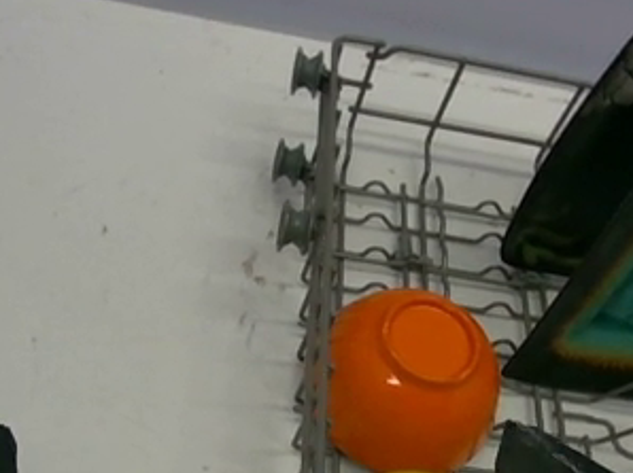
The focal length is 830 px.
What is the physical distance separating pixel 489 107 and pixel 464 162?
0.07 meters

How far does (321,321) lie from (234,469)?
3.83 inches

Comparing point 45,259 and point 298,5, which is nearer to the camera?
point 45,259

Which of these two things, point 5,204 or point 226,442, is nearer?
point 226,442

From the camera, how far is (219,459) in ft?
1.46

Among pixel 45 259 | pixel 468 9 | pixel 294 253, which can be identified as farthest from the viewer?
pixel 468 9

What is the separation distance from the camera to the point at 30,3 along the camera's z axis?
650mm

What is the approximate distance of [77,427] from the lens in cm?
44.1

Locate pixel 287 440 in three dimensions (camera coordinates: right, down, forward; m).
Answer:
(-0.016, 0.116, 0.462)

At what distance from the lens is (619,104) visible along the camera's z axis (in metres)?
0.47

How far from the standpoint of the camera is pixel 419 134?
642mm

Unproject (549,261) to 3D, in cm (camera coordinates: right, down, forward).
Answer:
(15.4, 1.8, 55.7)

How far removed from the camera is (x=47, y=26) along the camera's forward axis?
638 millimetres

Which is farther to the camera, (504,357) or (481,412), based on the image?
(504,357)

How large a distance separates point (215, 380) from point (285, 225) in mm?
99

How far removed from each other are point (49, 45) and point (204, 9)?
0.14m

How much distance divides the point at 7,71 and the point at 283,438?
13.24 inches

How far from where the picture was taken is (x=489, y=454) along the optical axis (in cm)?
48.2

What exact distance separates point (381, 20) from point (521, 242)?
0.26m

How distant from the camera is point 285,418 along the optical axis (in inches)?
18.47

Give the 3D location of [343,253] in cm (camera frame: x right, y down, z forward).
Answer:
(1.7, 1.2, 54.8)

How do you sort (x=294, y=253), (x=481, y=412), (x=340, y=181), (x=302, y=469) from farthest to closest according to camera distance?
(x=340, y=181) > (x=294, y=253) > (x=481, y=412) > (x=302, y=469)

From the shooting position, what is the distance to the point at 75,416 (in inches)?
17.50
